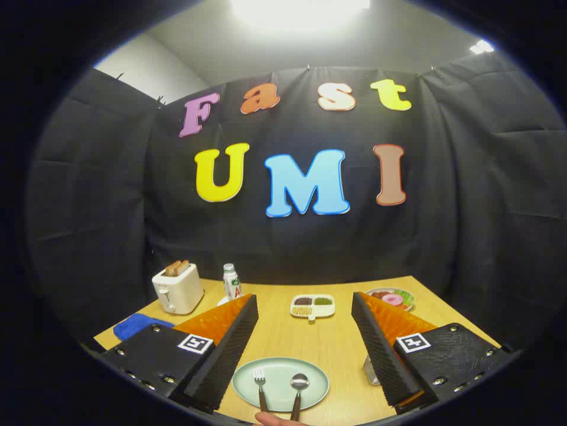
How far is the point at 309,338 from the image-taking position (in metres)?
0.445

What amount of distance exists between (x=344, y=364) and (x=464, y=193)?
1012 mm

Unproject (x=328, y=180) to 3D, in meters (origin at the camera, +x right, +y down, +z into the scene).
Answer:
(0.190, -0.164, 0.810)

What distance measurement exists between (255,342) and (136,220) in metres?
1.032

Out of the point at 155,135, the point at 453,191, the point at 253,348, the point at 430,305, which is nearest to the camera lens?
the point at 253,348

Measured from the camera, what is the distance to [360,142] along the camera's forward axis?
78.2 cm

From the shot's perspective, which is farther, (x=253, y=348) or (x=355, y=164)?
(x=355, y=164)

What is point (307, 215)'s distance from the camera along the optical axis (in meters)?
0.833

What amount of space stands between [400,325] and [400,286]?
0.857m

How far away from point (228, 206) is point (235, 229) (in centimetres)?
12.5

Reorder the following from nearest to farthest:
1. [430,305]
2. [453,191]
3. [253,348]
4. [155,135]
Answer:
[253,348] < [430,305] < [453,191] < [155,135]

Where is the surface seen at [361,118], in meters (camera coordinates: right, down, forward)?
(0.358, -0.530, 0.772)

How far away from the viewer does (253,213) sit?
86.8 centimetres

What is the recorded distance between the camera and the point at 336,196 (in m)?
0.807

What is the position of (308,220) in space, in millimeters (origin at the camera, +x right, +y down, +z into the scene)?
(108, 36, 833)

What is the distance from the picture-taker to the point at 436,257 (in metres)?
0.742

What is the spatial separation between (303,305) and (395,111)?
111.9 cm

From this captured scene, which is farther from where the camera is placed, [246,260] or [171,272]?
[246,260]

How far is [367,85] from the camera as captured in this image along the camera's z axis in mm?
752

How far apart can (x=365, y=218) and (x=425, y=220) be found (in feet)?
1.056

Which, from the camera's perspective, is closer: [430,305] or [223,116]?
[430,305]

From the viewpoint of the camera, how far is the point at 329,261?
2.714 ft

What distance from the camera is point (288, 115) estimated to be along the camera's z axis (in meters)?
0.826
